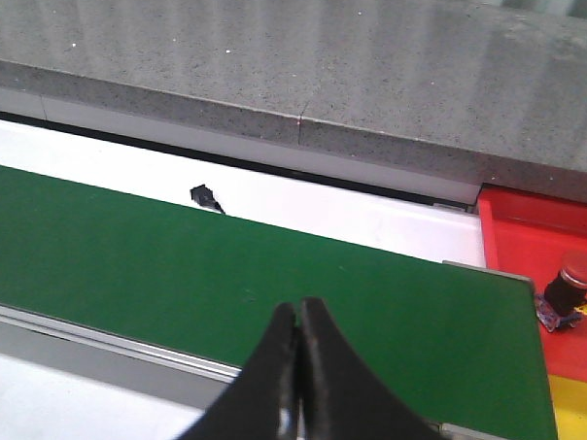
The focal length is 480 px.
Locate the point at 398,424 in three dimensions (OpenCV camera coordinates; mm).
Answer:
(14, 28, 66)

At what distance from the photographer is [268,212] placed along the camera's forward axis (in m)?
0.568

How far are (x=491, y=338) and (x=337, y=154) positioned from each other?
0.284m

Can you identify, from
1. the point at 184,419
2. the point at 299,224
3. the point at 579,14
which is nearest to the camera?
the point at 184,419

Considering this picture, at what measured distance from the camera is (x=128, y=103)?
59.8 cm

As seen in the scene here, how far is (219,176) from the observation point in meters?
0.613

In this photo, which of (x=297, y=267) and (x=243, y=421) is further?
(x=297, y=267)

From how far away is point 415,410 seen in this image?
321 mm

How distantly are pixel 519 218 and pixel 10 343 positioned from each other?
0.539 meters

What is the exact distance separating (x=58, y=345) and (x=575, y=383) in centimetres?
40.9

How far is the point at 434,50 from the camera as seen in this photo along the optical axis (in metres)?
0.746

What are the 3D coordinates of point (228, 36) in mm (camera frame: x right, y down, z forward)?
(-98, -278, 720)

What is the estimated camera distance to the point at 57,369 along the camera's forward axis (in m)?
0.396

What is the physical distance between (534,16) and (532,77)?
1.021 ft

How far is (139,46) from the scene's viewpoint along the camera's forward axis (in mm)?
668

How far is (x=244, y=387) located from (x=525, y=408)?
1.036 ft

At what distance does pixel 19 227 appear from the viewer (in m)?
0.422

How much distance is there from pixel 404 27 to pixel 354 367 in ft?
2.728

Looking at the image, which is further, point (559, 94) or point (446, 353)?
point (559, 94)

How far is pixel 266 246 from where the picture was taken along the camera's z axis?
423 millimetres

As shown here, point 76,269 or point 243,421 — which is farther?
point 76,269

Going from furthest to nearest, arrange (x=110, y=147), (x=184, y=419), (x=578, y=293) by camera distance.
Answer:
(x=110, y=147)
(x=578, y=293)
(x=184, y=419)

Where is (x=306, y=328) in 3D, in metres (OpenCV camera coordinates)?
(0.003, 0.022, 0.097)
